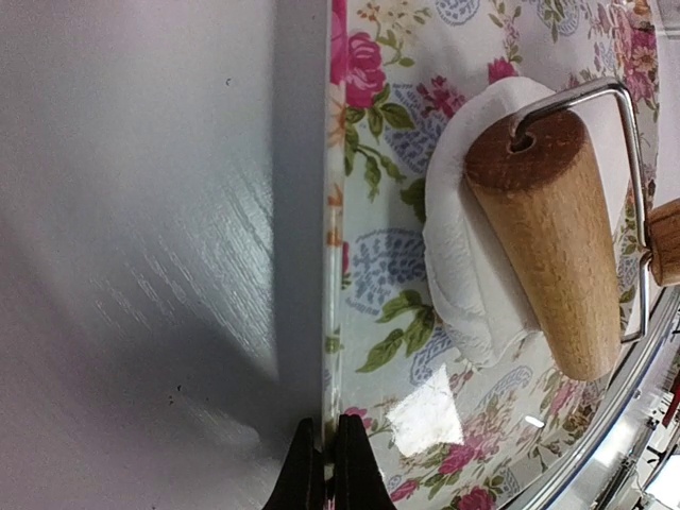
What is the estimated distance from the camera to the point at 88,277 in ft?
0.21

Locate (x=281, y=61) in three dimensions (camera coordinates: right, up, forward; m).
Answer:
(-0.011, 0.040, 0.070)

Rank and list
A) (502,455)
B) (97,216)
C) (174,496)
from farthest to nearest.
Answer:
1. (502,455)
2. (174,496)
3. (97,216)

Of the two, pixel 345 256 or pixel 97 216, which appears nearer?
pixel 97 216

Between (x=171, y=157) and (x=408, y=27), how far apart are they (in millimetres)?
64

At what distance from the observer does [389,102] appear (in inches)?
3.16

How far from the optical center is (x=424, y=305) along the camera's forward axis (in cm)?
10.1

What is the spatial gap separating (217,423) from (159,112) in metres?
0.07

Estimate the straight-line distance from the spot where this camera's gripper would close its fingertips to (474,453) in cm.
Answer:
9.2

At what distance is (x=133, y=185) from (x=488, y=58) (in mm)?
100

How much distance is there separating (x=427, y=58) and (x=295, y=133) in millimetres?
41

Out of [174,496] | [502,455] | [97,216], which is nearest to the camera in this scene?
[97,216]

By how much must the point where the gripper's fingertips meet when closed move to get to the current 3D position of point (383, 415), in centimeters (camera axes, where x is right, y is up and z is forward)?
(1.6, -0.1, 1.2)

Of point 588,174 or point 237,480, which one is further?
point 237,480

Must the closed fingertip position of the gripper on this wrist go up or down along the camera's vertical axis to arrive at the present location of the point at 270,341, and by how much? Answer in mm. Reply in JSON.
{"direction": "up", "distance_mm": 29}

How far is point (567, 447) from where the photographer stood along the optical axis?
0.589 feet

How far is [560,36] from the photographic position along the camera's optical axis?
0.10 meters

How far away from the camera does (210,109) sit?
67mm

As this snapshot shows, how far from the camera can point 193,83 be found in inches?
2.50

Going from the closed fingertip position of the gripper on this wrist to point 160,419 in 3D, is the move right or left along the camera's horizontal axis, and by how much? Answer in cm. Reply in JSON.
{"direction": "left", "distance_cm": 4.2}

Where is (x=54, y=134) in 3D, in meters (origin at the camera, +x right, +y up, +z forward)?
(-0.053, 0.022, 0.054)

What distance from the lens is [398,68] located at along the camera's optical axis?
0.08 metres

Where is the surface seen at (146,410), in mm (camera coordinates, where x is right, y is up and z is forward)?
(-45, -39, 74)

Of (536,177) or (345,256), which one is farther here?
(345,256)

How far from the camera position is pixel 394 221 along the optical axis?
3.51 inches

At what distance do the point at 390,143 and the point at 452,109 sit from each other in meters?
0.02

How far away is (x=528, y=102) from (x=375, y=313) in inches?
3.01
